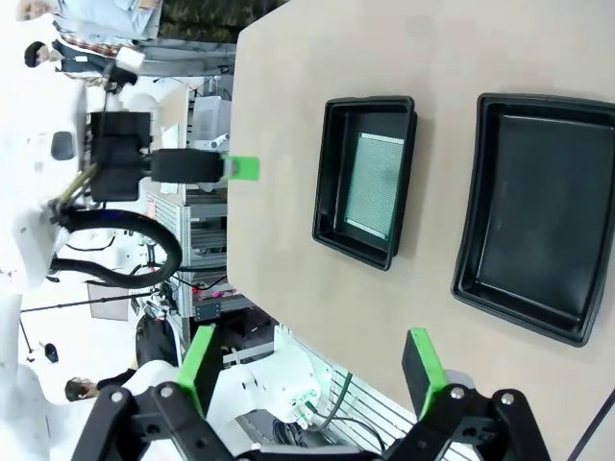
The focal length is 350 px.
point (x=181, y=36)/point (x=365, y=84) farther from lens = Point (x=181, y=36).
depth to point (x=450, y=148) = 322 mm.
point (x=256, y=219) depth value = 662 mm.
